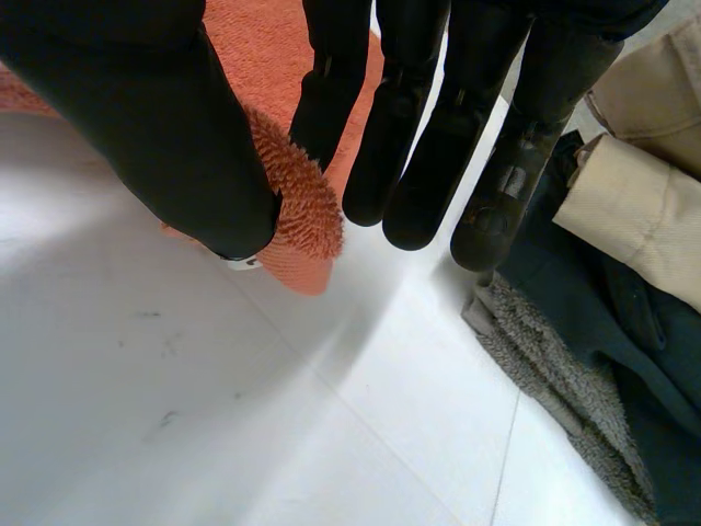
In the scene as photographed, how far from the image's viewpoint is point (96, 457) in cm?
11.5

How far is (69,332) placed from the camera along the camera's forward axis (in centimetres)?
12.5

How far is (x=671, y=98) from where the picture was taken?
168mm

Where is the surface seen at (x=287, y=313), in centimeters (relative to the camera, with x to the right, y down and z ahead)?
(-2.4, 2.2, 17.7)

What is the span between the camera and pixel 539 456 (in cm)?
23.2

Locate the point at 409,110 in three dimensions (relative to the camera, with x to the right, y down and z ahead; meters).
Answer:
(0.019, -0.046, 0.133)

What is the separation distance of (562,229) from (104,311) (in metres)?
0.190

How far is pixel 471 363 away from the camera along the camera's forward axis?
0.772 ft

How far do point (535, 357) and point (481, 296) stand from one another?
0.043 metres

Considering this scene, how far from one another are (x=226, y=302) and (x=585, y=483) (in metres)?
0.229

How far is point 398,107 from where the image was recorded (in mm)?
132

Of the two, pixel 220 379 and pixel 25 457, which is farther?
pixel 220 379

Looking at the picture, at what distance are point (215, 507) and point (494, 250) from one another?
10.9cm

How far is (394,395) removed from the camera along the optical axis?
0.190m

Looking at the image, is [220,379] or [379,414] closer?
[220,379]

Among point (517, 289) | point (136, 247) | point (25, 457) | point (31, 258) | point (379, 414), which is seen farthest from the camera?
point (517, 289)

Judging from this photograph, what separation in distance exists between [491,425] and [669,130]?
156 millimetres

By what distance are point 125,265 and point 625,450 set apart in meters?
0.268

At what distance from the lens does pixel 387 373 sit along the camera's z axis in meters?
0.194

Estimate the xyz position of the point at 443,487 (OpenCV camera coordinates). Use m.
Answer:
(0.041, 0.096, 0.181)

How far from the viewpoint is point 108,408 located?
12.2cm

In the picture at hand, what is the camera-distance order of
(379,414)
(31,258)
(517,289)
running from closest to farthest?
(31,258) → (379,414) → (517,289)

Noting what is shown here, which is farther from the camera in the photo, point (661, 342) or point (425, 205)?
point (661, 342)
